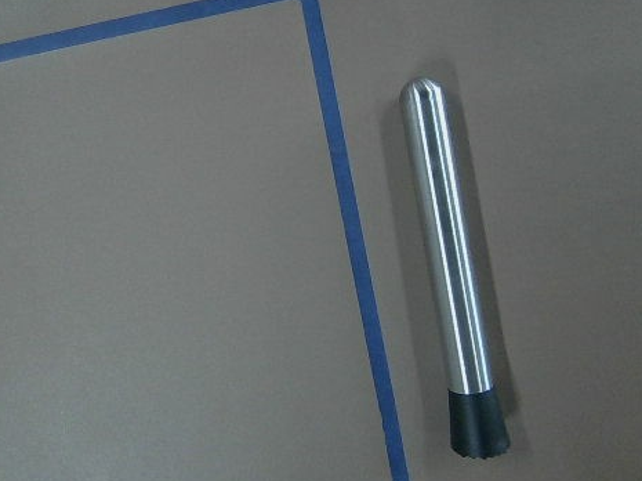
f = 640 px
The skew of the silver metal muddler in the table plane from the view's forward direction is 6 degrees.
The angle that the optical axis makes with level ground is 81 degrees.
